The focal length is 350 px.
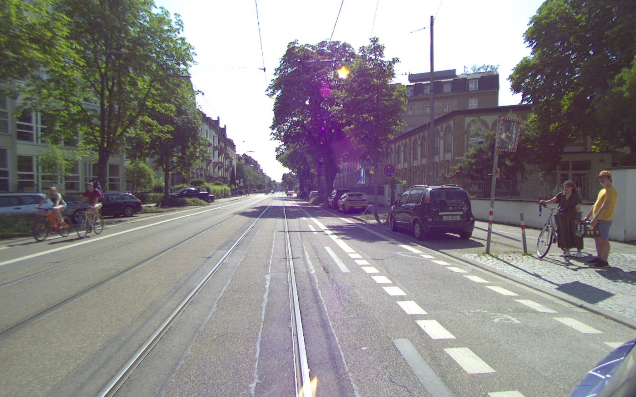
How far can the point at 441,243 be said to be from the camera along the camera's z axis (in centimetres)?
1008

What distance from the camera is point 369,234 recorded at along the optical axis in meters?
12.4

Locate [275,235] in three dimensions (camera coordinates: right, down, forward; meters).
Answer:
(-1.37, 1.16, 11.47)

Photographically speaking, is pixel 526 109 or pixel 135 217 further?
pixel 526 109

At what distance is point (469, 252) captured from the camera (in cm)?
862

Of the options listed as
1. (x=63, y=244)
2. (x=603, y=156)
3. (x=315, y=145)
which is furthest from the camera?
(x=315, y=145)

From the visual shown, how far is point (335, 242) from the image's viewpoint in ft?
32.6

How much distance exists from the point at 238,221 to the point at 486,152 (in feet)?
58.4

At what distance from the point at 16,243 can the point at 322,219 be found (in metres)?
12.4

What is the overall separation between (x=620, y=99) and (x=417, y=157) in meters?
24.5

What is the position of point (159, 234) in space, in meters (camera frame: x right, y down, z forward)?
(-5.42, 1.18, 12.07)

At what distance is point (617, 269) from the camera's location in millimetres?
6571

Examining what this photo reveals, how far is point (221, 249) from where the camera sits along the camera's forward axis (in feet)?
29.2

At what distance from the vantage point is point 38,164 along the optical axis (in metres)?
26.2

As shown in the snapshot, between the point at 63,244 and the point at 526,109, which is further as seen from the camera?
the point at 526,109

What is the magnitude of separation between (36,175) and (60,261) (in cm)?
2710

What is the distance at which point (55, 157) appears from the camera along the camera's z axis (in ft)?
85.8

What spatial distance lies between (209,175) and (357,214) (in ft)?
205

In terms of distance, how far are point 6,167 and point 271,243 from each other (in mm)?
23790

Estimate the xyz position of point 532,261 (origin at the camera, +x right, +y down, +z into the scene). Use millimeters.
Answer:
(4471, 1267, 7434)

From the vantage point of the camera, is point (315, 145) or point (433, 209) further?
point (315, 145)

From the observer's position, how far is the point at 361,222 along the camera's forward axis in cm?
1736

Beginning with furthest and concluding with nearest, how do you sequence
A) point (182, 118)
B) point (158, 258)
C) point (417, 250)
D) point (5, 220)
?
1. point (182, 118)
2. point (5, 220)
3. point (417, 250)
4. point (158, 258)
